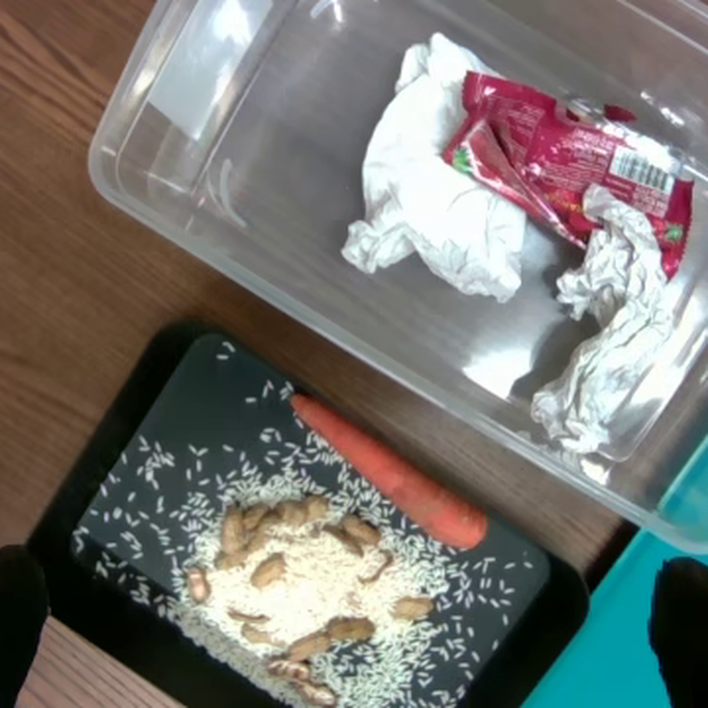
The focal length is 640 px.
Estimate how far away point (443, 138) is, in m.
0.321
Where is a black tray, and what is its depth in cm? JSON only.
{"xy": [197, 364], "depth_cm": 37.2}
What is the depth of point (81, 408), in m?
0.381
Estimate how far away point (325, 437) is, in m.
0.354
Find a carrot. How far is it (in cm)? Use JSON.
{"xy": [451, 520], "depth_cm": 34.4}
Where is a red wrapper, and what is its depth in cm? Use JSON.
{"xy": [541, 148], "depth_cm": 30.9}
